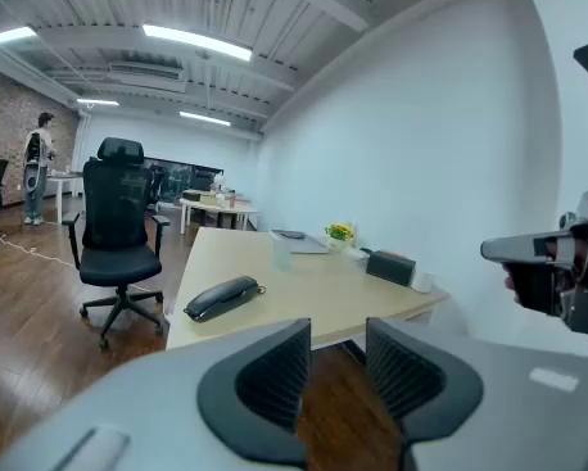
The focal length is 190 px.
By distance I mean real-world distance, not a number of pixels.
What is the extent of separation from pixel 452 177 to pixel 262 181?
3.765 metres

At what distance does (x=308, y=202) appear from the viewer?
2.047m

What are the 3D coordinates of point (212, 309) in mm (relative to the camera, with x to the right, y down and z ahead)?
(-182, 161, 413)

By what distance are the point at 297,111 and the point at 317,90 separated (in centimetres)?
63.0

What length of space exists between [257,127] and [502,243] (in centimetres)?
593.9

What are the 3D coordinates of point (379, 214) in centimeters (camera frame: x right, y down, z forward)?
(53.2, -13.0, 112.8)

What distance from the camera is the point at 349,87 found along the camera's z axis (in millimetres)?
1517

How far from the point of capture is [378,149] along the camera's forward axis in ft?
3.812

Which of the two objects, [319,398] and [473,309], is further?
[319,398]

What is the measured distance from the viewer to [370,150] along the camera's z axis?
1.237 metres

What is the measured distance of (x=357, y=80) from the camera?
141.8 centimetres

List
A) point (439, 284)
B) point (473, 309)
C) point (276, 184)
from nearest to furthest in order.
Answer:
point (473, 309) < point (439, 284) < point (276, 184)

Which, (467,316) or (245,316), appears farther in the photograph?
(467,316)

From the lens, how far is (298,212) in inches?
88.82

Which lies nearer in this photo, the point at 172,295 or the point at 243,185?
the point at 172,295

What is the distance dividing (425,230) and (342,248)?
1.565 feet

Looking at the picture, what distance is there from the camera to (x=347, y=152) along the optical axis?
1.485 metres

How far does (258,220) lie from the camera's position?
13.362ft

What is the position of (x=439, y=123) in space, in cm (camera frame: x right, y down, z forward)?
(73.5, -59.9, 73.7)

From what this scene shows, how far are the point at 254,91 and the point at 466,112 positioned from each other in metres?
4.160

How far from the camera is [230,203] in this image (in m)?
2.265

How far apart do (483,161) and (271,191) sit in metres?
3.122

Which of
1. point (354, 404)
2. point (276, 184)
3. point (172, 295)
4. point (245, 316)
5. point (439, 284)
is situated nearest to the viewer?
point (245, 316)
